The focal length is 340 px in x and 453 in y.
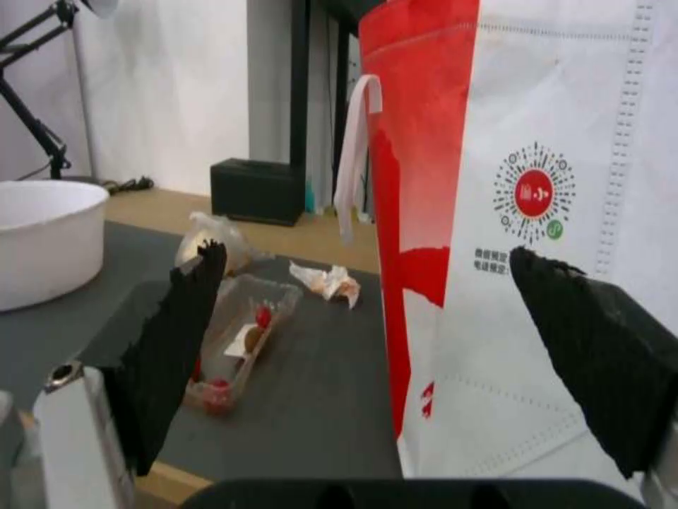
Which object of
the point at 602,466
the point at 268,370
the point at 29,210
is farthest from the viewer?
the point at 29,210

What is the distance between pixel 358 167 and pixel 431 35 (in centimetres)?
10.7

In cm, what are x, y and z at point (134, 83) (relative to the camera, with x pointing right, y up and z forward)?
(-60.1, 37.1, 99.4)

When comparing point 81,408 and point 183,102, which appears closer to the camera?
point 81,408

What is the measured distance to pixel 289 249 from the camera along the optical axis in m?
0.71

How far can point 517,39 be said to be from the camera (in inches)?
8.11

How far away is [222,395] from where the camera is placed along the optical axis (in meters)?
0.34

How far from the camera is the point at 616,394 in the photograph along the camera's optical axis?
81mm

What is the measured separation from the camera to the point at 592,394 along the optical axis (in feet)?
0.29

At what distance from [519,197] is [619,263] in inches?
2.55

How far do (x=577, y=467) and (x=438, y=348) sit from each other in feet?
0.37

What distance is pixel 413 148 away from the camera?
0.25 meters

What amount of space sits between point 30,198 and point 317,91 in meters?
0.93

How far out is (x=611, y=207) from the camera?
20.5 centimetres

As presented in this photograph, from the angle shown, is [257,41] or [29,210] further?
[257,41]

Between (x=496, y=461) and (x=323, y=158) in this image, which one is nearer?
(x=496, y=461)

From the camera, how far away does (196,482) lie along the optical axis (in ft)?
0.94

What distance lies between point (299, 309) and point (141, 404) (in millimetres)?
440

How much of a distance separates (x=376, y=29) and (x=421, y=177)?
9.8 centimetres

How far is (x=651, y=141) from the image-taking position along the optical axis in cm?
19.4

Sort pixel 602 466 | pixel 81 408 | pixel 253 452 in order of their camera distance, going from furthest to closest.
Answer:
pixel 253 452 → pixel 602 466 → pixel 81 408

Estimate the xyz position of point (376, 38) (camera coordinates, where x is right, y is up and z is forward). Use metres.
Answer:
(0.028, 0.127, 0.271)

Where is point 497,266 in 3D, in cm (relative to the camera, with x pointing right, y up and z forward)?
(10.3, -0.6, 22.7)
